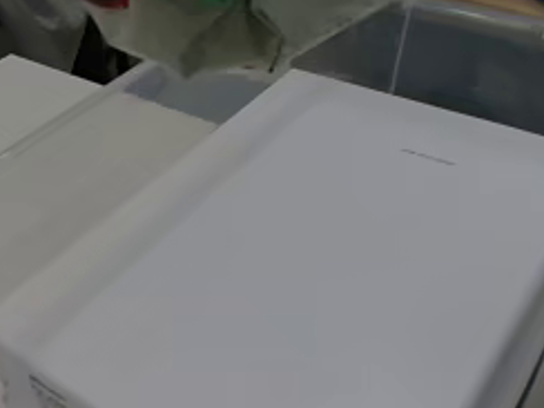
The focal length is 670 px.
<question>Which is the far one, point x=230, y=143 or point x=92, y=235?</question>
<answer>Probably point x=230, y=143.</answer>
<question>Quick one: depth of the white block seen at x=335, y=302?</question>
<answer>About 12.7 inches from the camera.</answer>
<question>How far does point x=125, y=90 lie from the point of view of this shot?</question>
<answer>Close to 15.4 inches.</answer>
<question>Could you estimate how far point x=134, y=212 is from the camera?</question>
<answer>Maybe 14.9 inches.</answer>
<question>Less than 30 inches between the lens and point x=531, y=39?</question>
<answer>yes</answer>
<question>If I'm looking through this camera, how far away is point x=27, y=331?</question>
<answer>That's 12.5 inches.</answer>
